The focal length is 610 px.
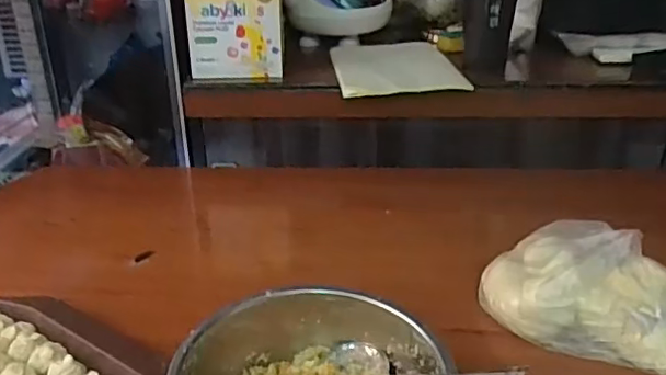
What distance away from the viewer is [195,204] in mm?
1034

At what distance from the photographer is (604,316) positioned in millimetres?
542

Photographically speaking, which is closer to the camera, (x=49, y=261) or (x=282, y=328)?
(x=282, y=328)

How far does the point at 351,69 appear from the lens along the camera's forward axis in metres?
0.99

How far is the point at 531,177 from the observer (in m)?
0.89

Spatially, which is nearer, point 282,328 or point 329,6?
point 282,328

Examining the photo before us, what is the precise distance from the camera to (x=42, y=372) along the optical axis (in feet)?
1.64

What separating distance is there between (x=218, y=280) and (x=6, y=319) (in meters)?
0.55

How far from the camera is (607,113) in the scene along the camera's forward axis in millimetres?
948

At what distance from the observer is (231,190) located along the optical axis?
3.361 ft

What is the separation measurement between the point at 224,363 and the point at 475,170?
62.8 cm

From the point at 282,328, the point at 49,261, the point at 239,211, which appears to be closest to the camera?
the point at 282,328

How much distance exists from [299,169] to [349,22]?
0.926 ft

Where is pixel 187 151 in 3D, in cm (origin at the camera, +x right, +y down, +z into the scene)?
(-24.0, -5.9, 99.8)

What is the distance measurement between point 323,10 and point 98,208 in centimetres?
51.9

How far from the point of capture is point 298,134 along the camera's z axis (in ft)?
3.32

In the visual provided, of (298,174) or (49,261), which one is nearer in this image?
(49,261)

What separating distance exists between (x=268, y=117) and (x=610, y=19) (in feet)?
2.00

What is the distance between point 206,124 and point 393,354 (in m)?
0.62

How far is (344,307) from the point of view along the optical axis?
0.51 m

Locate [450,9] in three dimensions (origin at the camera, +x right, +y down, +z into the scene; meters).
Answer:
(0.204, -0.311, 1.092)

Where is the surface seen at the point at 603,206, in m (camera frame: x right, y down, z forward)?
(0.346, 0.025, 0.817)

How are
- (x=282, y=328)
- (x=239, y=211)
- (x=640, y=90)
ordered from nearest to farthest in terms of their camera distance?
1. (x=282, y=328)
2. (x=640, y=90)
3. (x=239, y=211)
